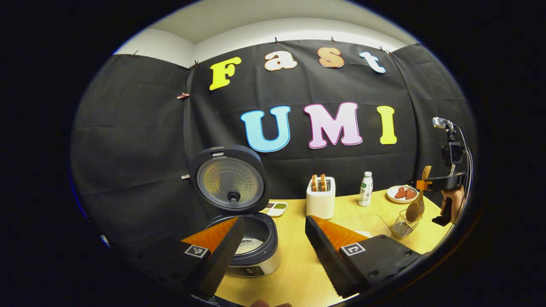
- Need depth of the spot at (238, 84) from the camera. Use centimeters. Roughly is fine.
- approximately 84 cm
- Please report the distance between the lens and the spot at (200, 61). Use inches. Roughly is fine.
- approximately 33 in
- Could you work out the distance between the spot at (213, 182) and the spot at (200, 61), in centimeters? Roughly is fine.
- approximately 130 cm
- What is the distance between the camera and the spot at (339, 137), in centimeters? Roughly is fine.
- approximately 76 cm
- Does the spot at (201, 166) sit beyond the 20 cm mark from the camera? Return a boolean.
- true
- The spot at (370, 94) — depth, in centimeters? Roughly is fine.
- approximately 63 cm
